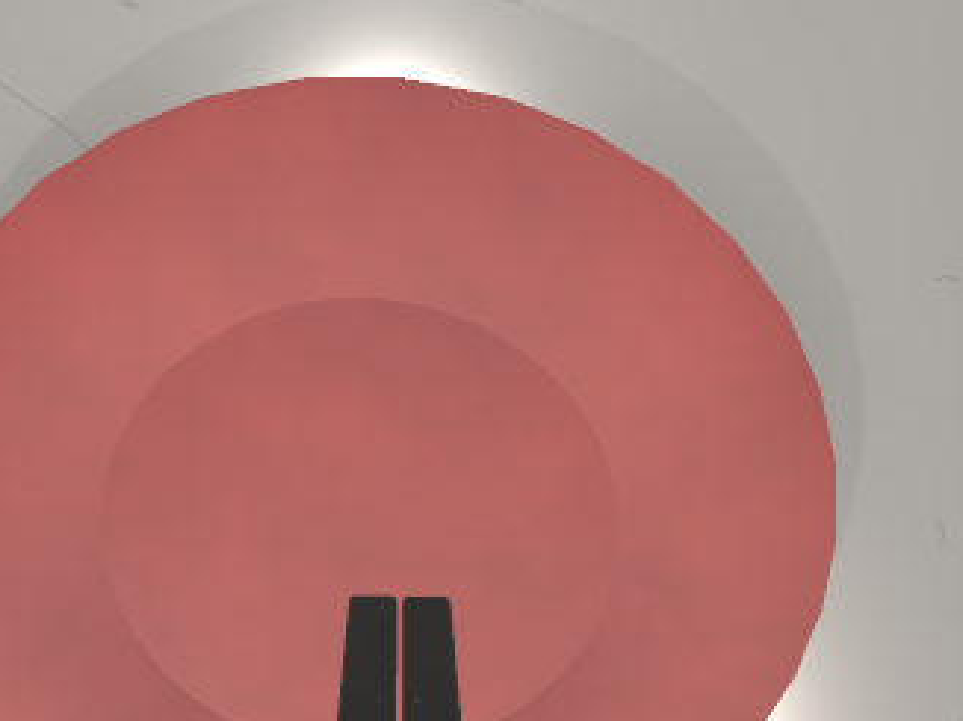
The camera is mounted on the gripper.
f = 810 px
gripper pushed 2.2 inches where it points... still short of the surface at <225, 335>? True or false?
Answer: True.
Along the approach direction, how far is the plate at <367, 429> past the fingertips? Reply in plain English.
Answer: Around 4.2 inches to go.
Is the surface at <550, 424> still farther away than 2 inches along the line the tool tip is pointing? True or false?
Answer: True.
sideways + vertical offset from gripper axis to the surface at <225, 335>
Reply in plain English.
Answer: You'd go 1.8 inches to the left and 0.2 inches up.
Left or right: where is the surface at <550, 424> relative to the jaws? Reply in plain English.
Answer: That's right.
distance gripper fingertips→the surface at <364, 252>? Reply in plain English.
Answer: Distance is 4.3 inches.
Can you confirm the jaws are lined up with the plate to within 0.4 inches? True or false?
Answer: False.
